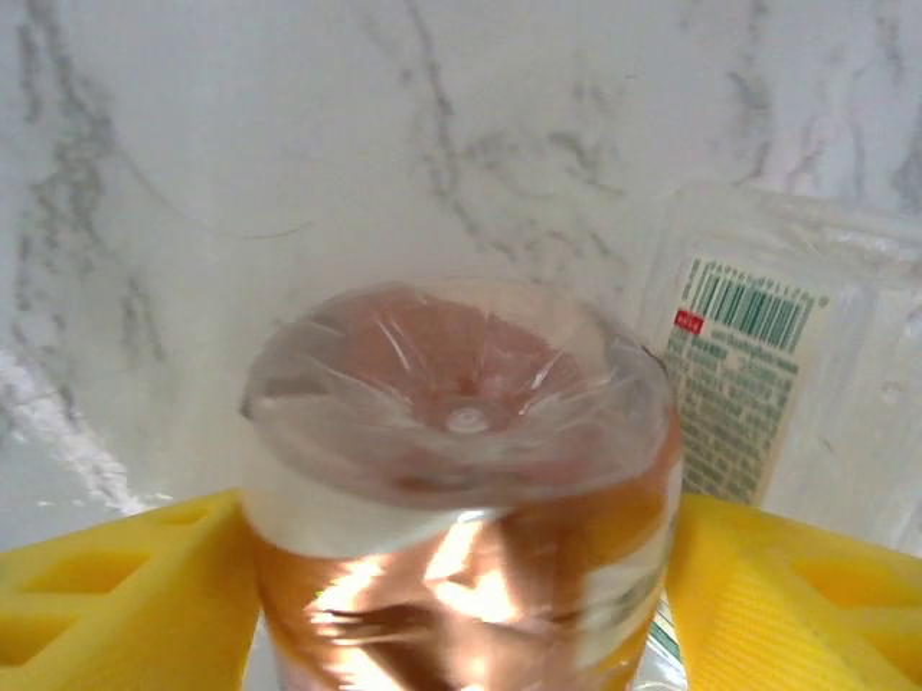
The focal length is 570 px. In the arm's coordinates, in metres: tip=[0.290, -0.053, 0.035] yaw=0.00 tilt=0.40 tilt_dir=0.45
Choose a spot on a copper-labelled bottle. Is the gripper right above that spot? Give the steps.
Copper-labelled bottle: pixel (463, 459)
Spot straight below the gripper: (464, 518)
Gap right in the image ≈ -0.005 m
Gap up in the image ≈ 0.020 m
Image right, in the arm's axes = (cos(yaw), sin(yaw)) = (cos(0.00), sin(0.00)) = (1.000, 0.000)
Image up, in the arm's axes = (-sin(yaw), cos(yaw)) = (0.000, 1.000)
Move = gap right · image right + gap up · image up = -0.005 · (1.000, 0.000) + 0.020 · (0.000, 1.000) = (-0.005, 0.020) m
New position = tip + move = (0.290, -0.053) + (-0.005, 0.020) = (0.285, -0.033) m
Distance to move = √((-0.005)² + 0.020²) = 0.021 m
Lined up (within 0.02 m)? 0.021 ≥ 0.02, so no
